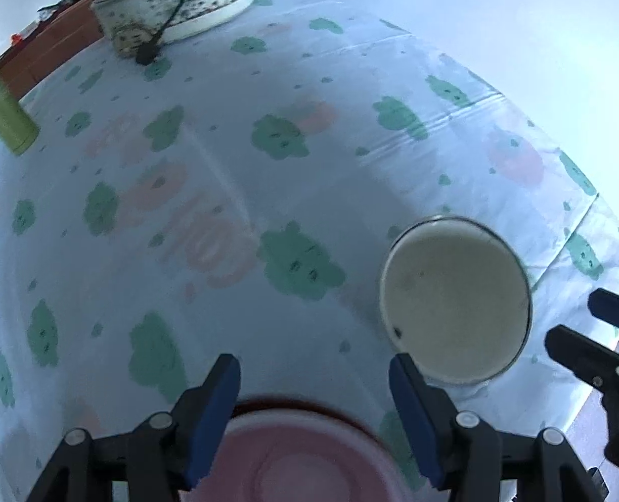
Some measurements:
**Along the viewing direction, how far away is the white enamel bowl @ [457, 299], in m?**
Somewhere near 0.210 m.

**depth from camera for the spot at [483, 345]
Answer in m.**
I'd estimate 0.185 m.

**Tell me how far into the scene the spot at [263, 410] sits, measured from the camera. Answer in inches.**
5.0 in from the camera.

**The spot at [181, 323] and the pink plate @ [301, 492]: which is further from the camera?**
It's the spot at [181, 323].

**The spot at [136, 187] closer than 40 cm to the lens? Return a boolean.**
true

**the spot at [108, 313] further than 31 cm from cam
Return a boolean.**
false

